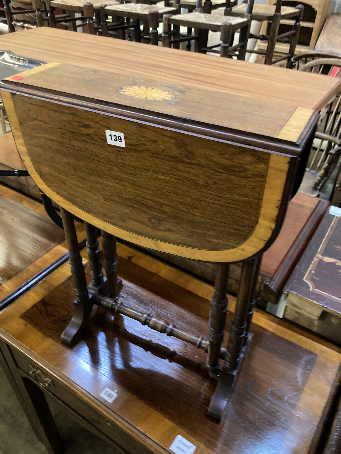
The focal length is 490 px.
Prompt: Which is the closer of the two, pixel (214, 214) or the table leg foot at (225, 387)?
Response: pixel (214, 214)

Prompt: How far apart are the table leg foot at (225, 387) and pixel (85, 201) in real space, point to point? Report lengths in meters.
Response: approximately 0.532 m

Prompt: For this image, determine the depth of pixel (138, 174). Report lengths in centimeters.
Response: approximately 91.3 cm

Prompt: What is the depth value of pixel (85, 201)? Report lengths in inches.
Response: approximately 40.3 in

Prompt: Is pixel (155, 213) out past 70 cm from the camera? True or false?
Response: true

